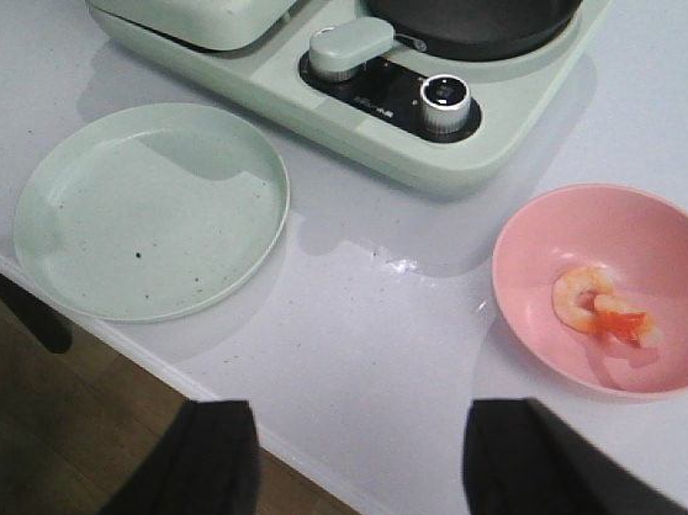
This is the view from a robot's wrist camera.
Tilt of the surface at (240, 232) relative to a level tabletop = 0°
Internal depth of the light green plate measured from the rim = 16mm
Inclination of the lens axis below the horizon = 57°
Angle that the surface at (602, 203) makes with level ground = 60°
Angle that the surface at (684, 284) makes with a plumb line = 32°
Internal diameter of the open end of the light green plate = 177mm
